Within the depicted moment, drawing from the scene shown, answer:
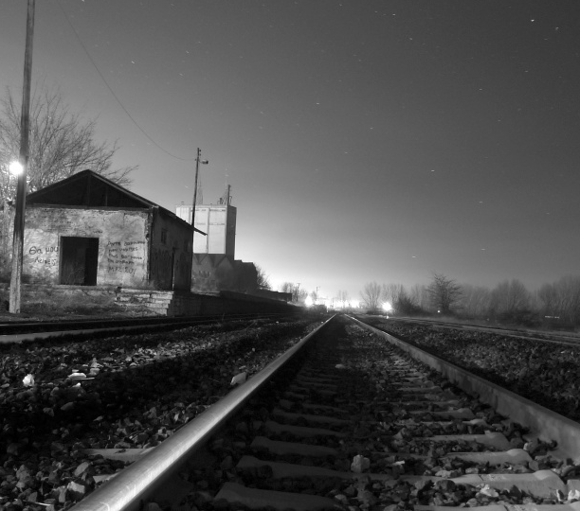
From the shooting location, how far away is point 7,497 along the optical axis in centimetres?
227

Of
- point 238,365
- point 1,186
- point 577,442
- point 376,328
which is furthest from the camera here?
point 1,186

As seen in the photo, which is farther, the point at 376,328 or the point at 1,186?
the point at 1,186

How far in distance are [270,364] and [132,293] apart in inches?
687

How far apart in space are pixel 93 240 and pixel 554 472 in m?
27.8

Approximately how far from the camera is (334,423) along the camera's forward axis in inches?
157

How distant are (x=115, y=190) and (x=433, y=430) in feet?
81.4

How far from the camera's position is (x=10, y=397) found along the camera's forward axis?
4.42m

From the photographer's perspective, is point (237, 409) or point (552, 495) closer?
point (552, 495)

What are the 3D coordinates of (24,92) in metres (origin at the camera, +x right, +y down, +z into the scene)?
(-8.39, -5.16, 16.21)

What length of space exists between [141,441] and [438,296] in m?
69.1

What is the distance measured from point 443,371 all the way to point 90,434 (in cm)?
470

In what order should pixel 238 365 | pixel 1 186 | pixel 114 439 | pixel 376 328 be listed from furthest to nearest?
pixel 1 186 → pixel 376 328 → pixel 238 365 → pixel 114 439

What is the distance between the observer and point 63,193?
25493mm

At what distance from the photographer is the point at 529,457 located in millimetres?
2974

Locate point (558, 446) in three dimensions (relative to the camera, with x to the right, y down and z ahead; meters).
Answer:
(1.66, 1.18, 3.05)

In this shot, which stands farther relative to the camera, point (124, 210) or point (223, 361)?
point (124, 210)

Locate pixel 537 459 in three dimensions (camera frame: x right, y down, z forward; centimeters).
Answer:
(146, 120, 290)

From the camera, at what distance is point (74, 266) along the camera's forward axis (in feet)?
87.6

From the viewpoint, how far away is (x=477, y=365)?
8819mm

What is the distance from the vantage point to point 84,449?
310 centimetres

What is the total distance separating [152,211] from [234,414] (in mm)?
22882

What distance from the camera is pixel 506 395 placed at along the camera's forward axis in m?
4.21
